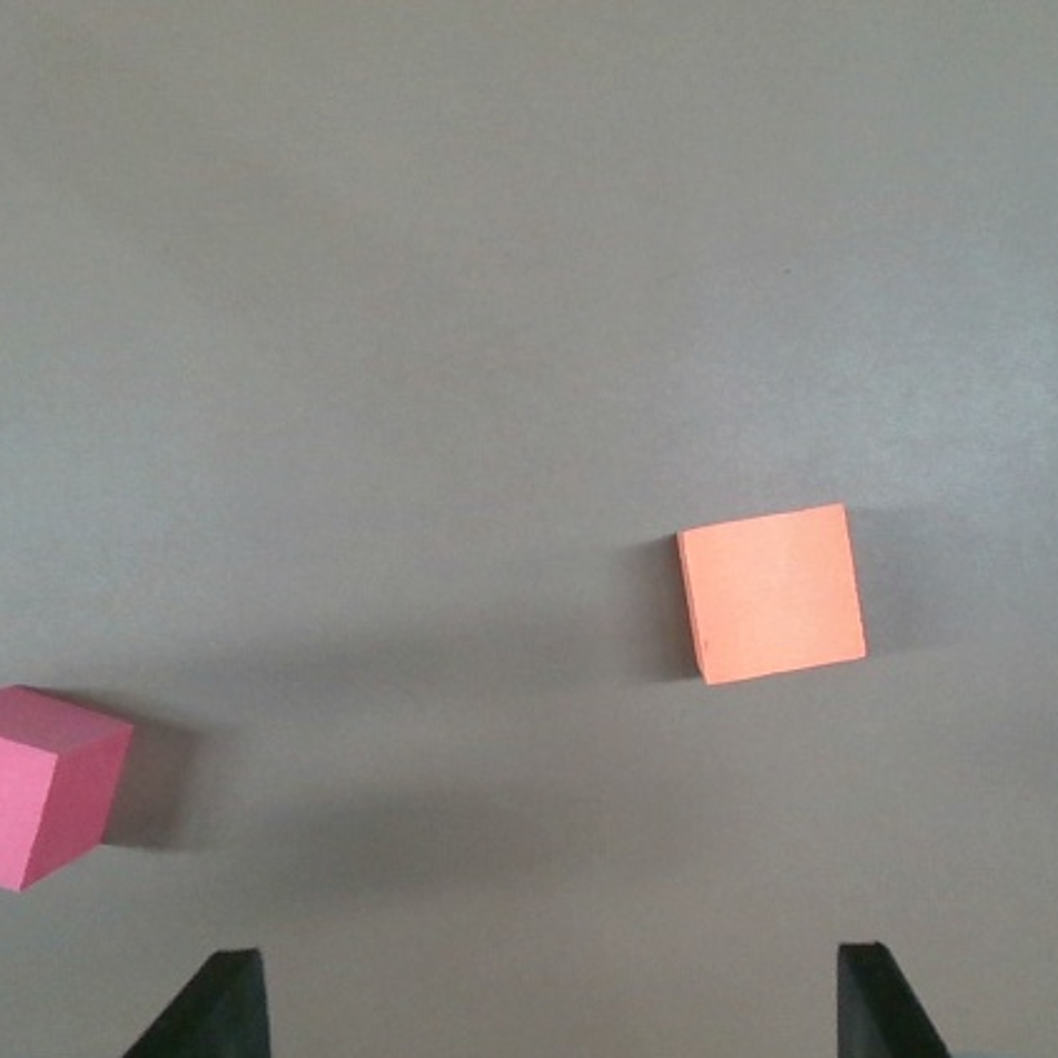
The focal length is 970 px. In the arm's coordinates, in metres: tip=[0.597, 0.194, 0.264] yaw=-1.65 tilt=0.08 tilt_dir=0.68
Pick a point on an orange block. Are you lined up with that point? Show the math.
Orange block: pixel (773, 595)
Where the gripper would land: (623, 704)
Gap right in the picture ≈ 0.060 m
Gap up in the picture ≈ 0.050 m
Picture right, in the arm's axes = (cos(yaw), sin(yaw)) = (cos(-1.65), sin(-1.65)) = (-0.079, -0.997)
Picture up, in the arm's axes = (-sin(yaw), cos(yaw)) = (0.997, -0.079)
Move = gap right × picture right + gap up × picture up = 0.060 × (-0.079, -0.997) + 0.050 × (0.997, -0.079) = (0.045, -0.064) m
Goal = tip + move = (0.597, 0.194) + (0.045, -0.064) = (0.642, 0.130) m
Length of the move = √(0.045² + (-0.064)²) = 0.078 m
Lined up (within 0.02 m)? 0.078 ≥ 0.02, so no
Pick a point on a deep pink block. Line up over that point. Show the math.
Deep pink block: pixel (8, 770)
Where the gripper would land: (623, 704)
Gap right in the picture ≈ -0.241 m
Gap up in the picture ≈ -0.014 m
Picture right, in the arm's axes = (cos(yaw), sin(yaw)) = (cos(-1.65), sin(-1.65)) = (-0.079, -0.997)
Picture up, in the arm's axes = (-sin(yaw), cos(yaw)) = (0.997, -0.079)
Move = gap right × picture right + gap up × picture up = -0.241 × (-0.079, -0.997) + (-0.014) × (0.997, -0.079) = (0.005, 0.241) m
Goal = tip + move = (0.597, 0.194) + (0.005, 0.241) = (0.602, 0.435) m
Length of the move = √(0.005² + 0.241²) = 0.241 m
Lined up before moving (within 0.02 m)? 0.241 ≥ 0.02, so no
